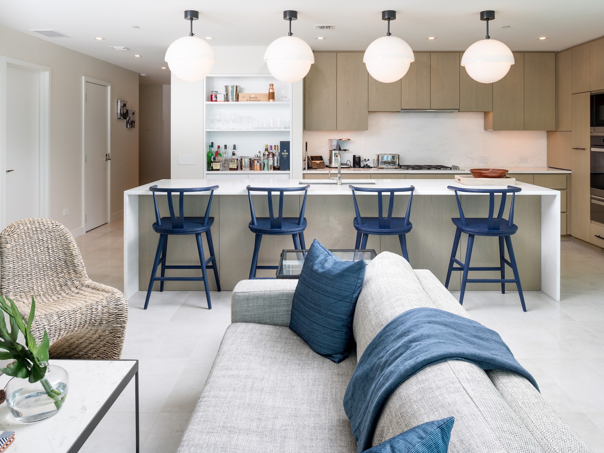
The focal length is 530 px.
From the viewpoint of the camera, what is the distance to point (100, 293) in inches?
112

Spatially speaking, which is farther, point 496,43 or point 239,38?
point 239,38

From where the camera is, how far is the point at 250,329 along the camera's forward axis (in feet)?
7.33

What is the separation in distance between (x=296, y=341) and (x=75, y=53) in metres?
5.82

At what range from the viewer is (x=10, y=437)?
1.50m

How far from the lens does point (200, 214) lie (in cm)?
433

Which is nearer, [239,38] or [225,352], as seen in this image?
[225,352]

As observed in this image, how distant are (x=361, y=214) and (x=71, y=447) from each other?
312 centimetres

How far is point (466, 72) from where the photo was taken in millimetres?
6389

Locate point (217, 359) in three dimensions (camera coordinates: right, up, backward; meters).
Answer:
(-0.31, -0.48, -1.95)

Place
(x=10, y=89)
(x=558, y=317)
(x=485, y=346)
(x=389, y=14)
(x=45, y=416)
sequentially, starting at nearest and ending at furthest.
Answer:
(x=485, y=346)
(x=45, y=416)
(x=558, y=317)
(x=389, y=14)
(x=10, y=89)

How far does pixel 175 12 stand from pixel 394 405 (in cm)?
423

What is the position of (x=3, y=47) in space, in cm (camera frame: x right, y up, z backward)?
(-283, 170, -517)

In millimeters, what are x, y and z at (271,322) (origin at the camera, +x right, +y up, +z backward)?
(-133, -418, -2325)

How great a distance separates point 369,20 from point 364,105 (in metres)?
1.71

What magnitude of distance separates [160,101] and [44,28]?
4927 millimetres

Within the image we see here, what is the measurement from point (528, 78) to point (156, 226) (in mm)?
4927

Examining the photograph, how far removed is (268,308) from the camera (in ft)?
7.65

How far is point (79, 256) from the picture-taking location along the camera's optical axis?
9.86ft

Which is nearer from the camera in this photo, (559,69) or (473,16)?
(473,16)

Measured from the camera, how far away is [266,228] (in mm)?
3891

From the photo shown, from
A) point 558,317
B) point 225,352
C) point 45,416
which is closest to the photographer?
point 45,416

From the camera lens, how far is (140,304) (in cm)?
403
